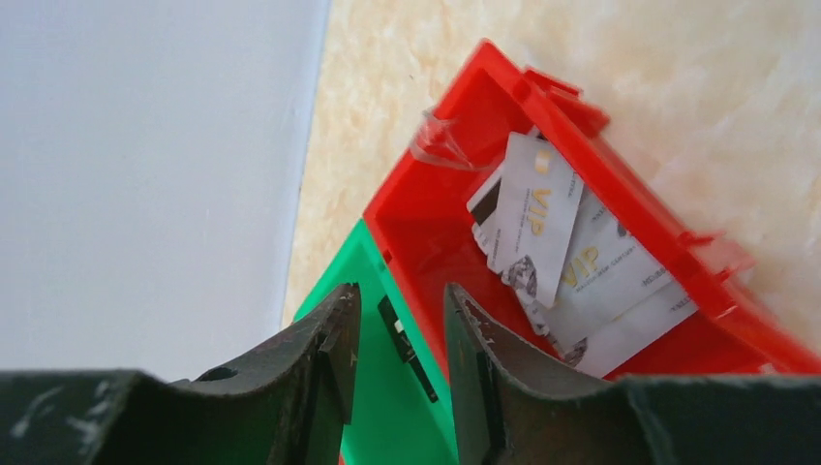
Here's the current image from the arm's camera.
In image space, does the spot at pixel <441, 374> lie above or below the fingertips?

below

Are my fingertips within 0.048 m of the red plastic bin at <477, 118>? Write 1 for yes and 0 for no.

0

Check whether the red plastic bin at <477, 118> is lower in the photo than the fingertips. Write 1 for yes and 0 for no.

0

